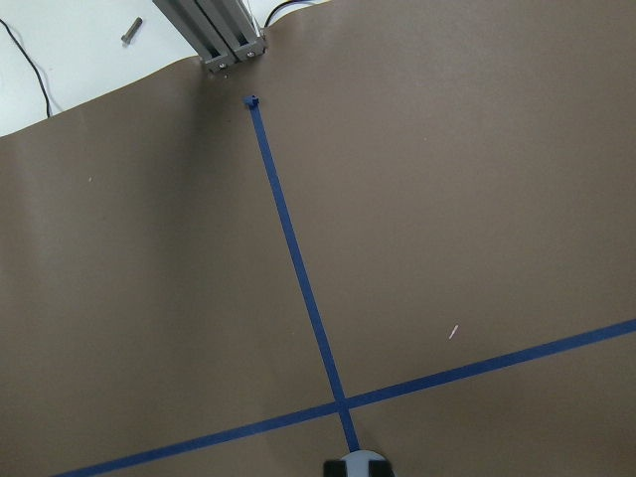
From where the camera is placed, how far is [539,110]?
43.2cm

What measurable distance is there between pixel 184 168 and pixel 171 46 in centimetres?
24.7

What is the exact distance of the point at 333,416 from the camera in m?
0.43

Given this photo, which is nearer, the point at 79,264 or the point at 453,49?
the point at 453,49

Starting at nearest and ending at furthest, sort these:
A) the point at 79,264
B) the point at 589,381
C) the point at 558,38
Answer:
the point at 589,381, the point at 558,38, the point at 79,264

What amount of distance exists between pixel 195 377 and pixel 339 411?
0.15 metres

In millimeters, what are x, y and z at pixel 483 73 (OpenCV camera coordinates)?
(160, -160, 447)

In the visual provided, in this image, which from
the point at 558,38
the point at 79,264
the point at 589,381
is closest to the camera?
the point at 589,381

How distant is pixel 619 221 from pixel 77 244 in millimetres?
547

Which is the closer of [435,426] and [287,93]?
[435,426]

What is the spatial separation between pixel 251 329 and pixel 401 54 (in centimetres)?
31.7

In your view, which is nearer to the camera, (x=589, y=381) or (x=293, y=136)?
(x=589, y=381)

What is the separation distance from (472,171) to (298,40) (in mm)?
231

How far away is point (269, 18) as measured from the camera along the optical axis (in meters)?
0.61

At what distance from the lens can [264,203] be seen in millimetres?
475

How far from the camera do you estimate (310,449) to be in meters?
0.43

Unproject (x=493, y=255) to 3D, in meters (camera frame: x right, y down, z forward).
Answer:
(0.160, 0.017, 0.422)

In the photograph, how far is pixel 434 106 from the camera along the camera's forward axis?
17.81 inches

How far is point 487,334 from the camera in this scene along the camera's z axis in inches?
16.30

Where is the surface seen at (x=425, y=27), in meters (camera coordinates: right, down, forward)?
(0.108, -0.213, 0.466)

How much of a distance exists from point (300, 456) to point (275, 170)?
0.923ft

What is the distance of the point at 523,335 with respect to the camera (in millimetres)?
408

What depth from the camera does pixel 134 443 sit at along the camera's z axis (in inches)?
18.42
